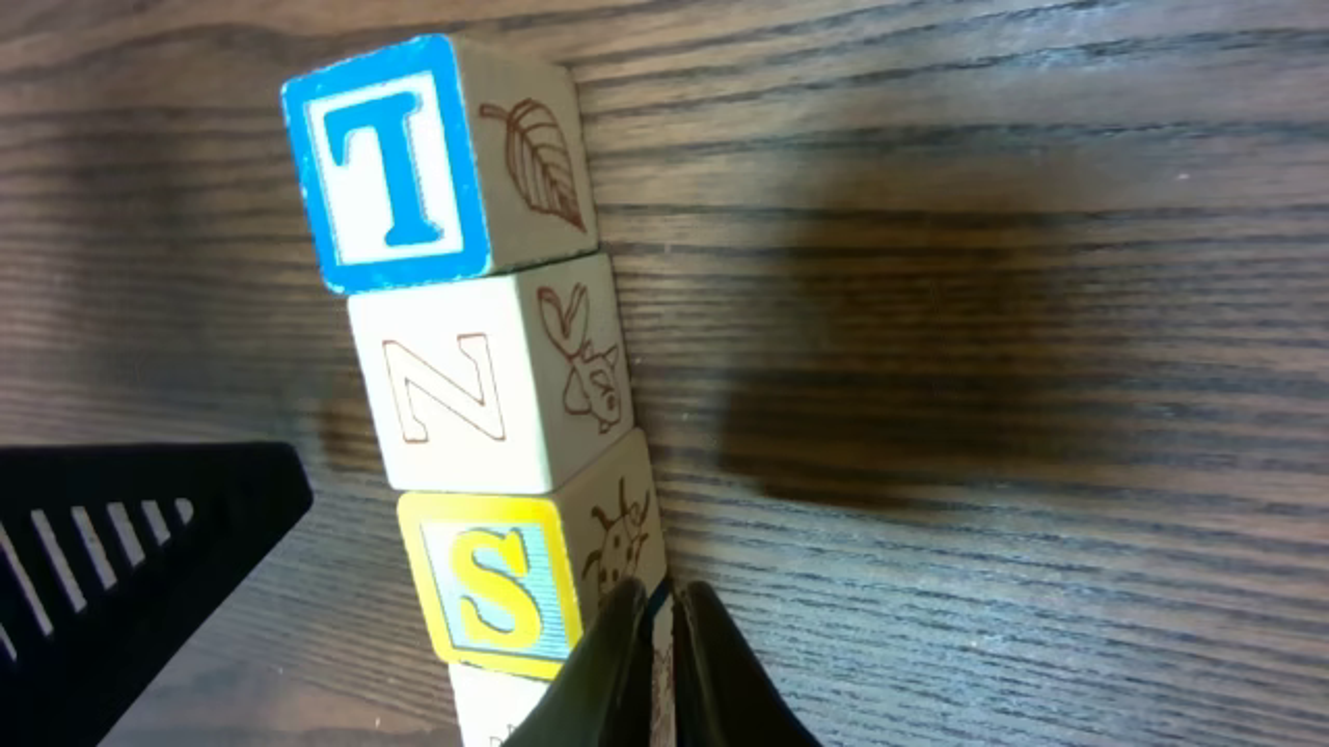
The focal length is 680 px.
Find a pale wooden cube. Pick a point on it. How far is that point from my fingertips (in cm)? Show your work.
Where the fingertips would meet: pixel (657, 617), depth: about 9.5 cm
Pale wooden cube: pixel (491, 353), depth: about 9.0 cm
Ahead = object depth - fingertip depth = 9.0 - 9.5 = -0.5 cm
Right of the fingertips: about -2.2 cm
Down from the fingertips: about -3.7 cm
Straight-line distance = sqrt(ahead^2 + right^2 + down^2) = sqrt((-0.5)^2 + (-2.2)^2 + (-3.7)^2) = 4.3 cm
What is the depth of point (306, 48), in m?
0.125
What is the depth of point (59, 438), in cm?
19.2
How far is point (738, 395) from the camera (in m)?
0.110
